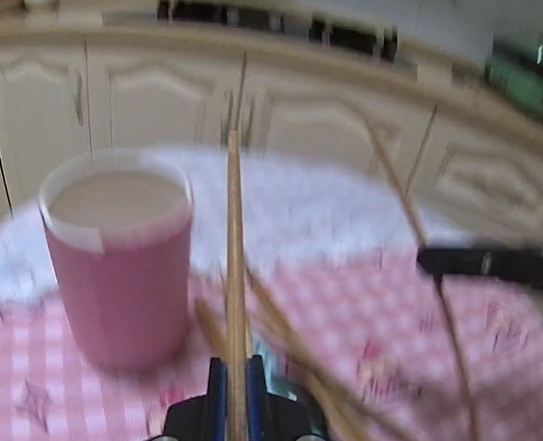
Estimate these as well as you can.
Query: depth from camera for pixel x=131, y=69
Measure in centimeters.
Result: Roughly 84.3 centimeters.
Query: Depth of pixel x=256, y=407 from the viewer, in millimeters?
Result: Roughly 88 millimeters.
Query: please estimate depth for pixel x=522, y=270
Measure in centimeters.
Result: That's 15.0 centimeters.
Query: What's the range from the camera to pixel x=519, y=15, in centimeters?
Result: The depth is 99.8 centimeters.
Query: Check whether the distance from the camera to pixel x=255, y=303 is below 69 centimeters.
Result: Yep
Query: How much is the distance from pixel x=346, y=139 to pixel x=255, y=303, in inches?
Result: I'd say 24.2 inches.
